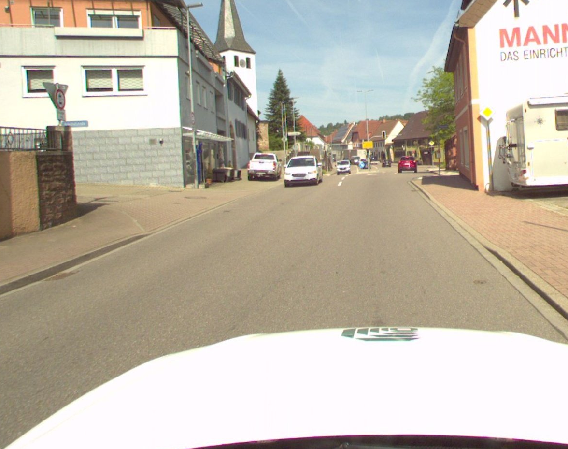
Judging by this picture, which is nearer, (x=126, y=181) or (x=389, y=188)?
(x=389, y=188)

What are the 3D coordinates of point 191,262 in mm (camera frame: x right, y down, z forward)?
(-1285, 519, 7585)

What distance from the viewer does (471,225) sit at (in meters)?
8.90

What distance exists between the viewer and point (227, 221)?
12.3 metres

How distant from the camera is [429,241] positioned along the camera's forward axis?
7740 millimetres

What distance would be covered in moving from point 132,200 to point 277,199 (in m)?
4.84

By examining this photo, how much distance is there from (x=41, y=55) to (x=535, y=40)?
63.8 feet

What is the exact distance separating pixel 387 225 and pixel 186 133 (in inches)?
592

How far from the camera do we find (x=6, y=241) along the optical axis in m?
10.7

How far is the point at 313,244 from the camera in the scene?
8139 millimetres

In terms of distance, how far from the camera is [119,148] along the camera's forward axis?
21.5 meters

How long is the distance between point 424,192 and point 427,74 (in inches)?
977

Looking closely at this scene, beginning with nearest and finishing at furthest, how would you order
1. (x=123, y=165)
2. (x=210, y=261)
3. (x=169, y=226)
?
1. (x=210, y=261)
2. (x=169, y=226)
3. (x=123, y=165)

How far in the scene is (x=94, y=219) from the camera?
13.4 meters

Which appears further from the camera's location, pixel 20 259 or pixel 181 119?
pixel 181 119

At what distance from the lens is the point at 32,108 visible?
20.9 meters

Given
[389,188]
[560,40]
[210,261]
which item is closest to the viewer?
[210,261]

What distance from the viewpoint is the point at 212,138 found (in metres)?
25.1

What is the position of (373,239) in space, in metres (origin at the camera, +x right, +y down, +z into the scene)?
(1.64, 0.26, 8.29)

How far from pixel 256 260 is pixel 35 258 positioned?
4042 mm

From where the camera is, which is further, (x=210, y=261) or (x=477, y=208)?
(x=477, y=208)

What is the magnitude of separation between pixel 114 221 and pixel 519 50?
13.4m

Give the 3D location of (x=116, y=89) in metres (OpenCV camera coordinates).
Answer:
(-7.02, -5.82, 21.30)
